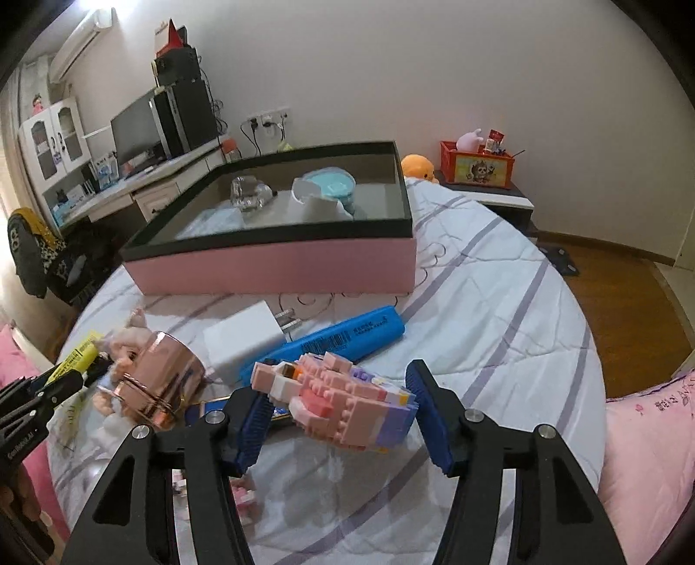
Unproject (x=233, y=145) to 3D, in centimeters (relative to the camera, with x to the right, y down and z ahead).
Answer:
(-56.4, -78.9, 114.2)

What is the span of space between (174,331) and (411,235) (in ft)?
0.652

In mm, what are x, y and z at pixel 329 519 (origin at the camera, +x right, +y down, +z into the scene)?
(-6, 102, 93)

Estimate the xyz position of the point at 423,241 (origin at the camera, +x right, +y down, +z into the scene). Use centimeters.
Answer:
(7.4, -5.2, 23.2)

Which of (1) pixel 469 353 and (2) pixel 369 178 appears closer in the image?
(1) pixel 469 353

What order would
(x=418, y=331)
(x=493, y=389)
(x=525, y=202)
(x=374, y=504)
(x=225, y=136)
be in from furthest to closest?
1. (x=225, y=136)
2. (x=525, y=202)
3. (x=418, y=331)
4. (x=493, y=389)
5. (x=374, y=504)

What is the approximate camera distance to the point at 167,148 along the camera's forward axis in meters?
0.931

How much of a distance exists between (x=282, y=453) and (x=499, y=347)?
140 mm

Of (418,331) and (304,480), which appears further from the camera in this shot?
(418,331)

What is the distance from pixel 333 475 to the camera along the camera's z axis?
110 mm

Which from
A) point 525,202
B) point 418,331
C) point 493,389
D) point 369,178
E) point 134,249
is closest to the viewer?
point 493,389

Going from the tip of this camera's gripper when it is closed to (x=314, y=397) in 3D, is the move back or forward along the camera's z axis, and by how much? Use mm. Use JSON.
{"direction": "back", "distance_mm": 49}

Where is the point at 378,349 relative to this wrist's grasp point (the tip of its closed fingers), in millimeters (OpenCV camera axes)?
(21, -6, 30)

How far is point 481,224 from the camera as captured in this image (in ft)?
0.791

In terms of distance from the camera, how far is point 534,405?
11.3cm

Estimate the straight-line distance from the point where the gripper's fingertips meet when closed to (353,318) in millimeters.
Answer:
43

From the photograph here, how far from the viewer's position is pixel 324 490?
10.5 centimetres

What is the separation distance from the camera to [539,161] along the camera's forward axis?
1.027 metres

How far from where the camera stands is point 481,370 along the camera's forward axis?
13.6 cm

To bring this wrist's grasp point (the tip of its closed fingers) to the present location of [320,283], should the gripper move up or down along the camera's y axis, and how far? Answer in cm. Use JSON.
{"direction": "up", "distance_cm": 4.7}

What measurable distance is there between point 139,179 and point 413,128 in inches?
52.20

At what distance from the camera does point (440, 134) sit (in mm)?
1078

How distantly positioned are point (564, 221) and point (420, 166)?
1131 mm

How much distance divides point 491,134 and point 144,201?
168.8 cm

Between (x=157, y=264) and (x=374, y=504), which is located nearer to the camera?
(x=374, y=504)

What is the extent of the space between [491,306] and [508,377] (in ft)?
0.186

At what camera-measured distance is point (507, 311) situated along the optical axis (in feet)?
0.531
